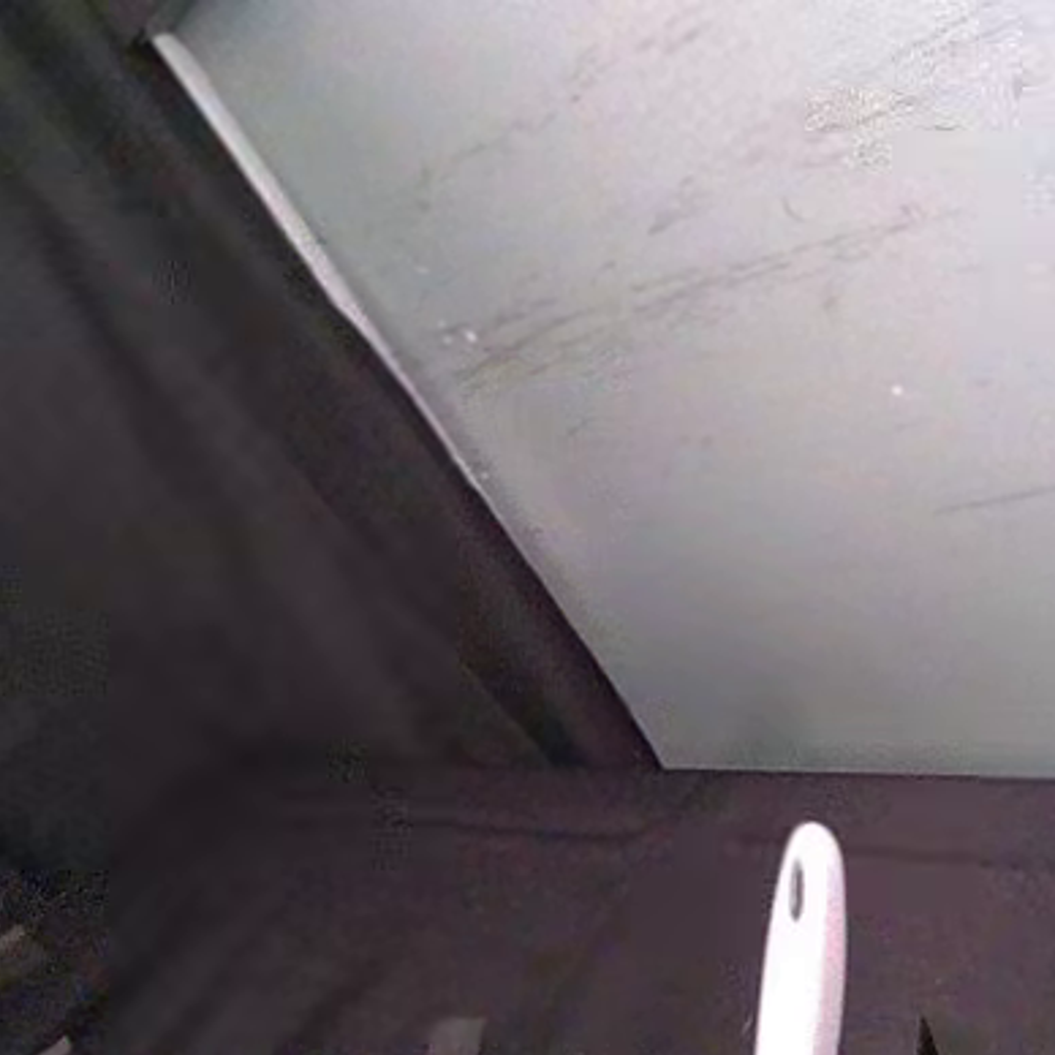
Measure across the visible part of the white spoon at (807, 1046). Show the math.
True size ≈ 1.4 cm
Edges: (753, 1041), (837, 1049)
Apparent size = sqrt((837 - 753)^2 + (1049 - 1041)^2) = 84 px
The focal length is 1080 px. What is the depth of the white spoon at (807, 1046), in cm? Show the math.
Distance from the camera = focal length * true size / apparent size = 1080 * 1.4 / 84 = 18.0 cm
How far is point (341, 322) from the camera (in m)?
0.867
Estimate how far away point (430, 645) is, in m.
0.981
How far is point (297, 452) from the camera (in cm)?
89.1
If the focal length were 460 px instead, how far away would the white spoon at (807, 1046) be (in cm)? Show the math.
Distance from the camera = focal length * true size / apparent size = 460 * 1.4 / 84 = 7.7 cm
